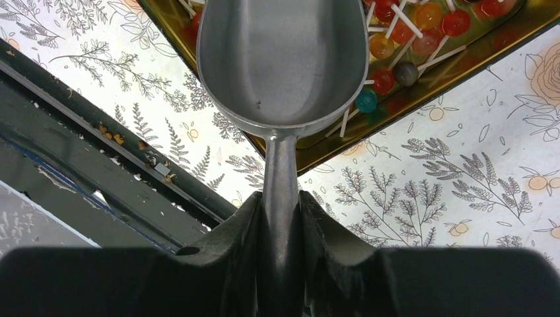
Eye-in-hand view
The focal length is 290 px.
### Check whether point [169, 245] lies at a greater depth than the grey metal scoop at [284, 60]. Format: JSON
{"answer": true}

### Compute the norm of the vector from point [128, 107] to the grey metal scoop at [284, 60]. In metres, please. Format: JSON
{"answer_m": 0.17}

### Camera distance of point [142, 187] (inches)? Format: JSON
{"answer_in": 11}

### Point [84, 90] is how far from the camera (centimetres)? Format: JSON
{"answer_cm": 25}

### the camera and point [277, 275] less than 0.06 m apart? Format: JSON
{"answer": false}

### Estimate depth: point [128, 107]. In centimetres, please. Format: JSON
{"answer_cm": 25}

